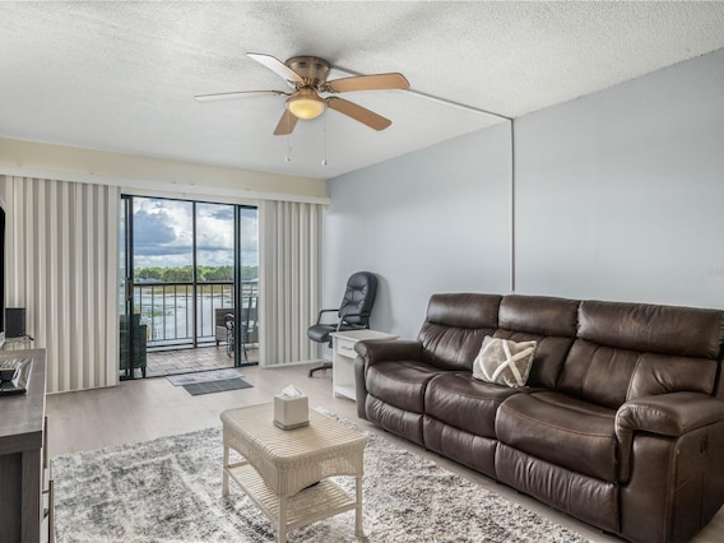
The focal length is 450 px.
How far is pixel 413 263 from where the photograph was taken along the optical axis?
4.73 metres

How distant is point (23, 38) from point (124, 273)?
296cm

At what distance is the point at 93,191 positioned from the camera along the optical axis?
4507mm

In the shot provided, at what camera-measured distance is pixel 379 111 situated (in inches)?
139

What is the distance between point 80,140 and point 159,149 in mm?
696

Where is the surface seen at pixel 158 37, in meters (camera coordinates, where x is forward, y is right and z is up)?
(2.33, -1.06, 1.22)

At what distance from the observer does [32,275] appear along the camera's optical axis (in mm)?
4199

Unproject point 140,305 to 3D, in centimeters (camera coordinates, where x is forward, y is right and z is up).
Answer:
(655, -325, -50)

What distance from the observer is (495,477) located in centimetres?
260

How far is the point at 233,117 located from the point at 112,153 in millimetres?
1867

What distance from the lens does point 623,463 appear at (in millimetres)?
2050

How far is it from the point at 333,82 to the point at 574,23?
1.24 m

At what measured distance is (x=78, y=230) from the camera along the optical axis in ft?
14.5

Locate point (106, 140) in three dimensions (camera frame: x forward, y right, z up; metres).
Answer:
(4.20, -2.42, 1.23)

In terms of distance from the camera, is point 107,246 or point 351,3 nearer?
point 351,3

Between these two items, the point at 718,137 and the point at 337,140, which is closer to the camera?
the point at 718,137

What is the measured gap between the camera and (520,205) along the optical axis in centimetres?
372

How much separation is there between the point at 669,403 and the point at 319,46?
241 cm

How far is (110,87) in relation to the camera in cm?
295

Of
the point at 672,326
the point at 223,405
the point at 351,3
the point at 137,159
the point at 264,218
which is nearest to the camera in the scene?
the point at 351,3

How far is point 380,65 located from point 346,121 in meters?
1.05

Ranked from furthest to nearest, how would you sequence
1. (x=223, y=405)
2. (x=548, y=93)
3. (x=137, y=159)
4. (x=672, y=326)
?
(x=137, y=159) > (x=223, y=405) > (x=548, y=93) > (x=672, y=326)

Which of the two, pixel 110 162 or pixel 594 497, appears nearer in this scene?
pixel 594 497
